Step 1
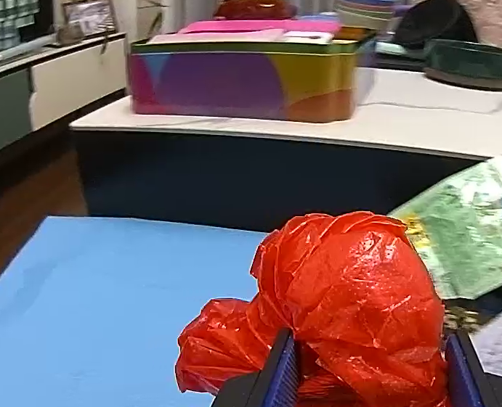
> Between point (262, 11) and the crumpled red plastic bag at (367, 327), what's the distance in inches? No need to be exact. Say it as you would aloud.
twenty inches
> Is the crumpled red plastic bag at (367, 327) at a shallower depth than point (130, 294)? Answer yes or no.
yes
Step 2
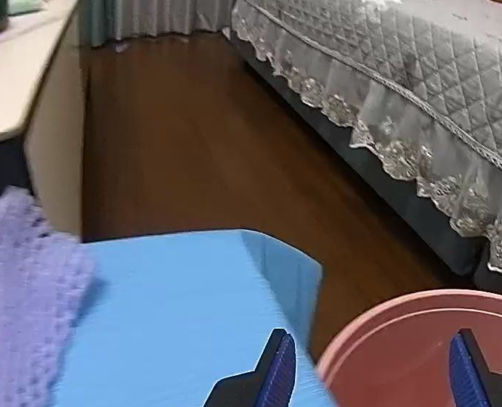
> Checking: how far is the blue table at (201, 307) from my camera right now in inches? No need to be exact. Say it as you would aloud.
eleven inches
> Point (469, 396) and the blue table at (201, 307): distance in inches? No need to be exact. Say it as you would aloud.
eight inches
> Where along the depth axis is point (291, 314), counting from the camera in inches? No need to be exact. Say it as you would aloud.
fifteen inches
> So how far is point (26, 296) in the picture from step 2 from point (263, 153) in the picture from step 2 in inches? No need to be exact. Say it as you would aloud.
thirty-five inches
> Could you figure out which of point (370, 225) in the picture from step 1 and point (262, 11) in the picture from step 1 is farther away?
point (262, 11) in the picture from step 1
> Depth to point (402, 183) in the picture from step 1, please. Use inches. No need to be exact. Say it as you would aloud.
fourteen inches
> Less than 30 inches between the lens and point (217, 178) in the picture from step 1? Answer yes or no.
yes
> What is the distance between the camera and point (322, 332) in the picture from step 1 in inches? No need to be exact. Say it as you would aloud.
four inches
